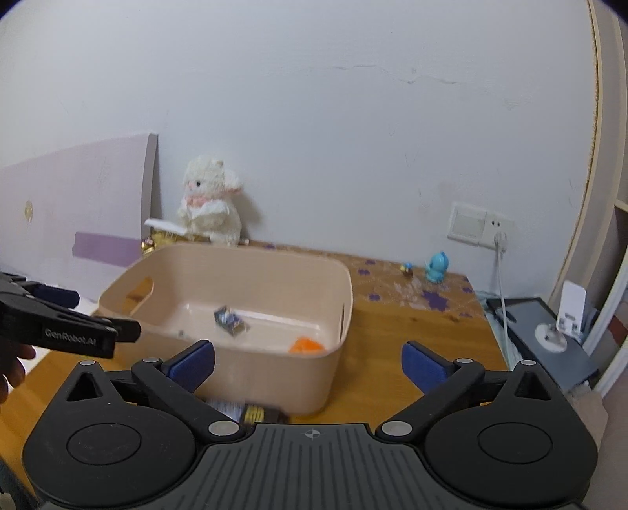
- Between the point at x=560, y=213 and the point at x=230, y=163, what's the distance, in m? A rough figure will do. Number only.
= 0.87
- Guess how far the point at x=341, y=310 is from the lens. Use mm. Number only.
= 390
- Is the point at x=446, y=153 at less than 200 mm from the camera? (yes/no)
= no
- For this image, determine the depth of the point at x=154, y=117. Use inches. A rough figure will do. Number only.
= 25
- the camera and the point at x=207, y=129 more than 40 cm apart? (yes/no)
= yes
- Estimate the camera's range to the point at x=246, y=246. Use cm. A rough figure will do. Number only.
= 72
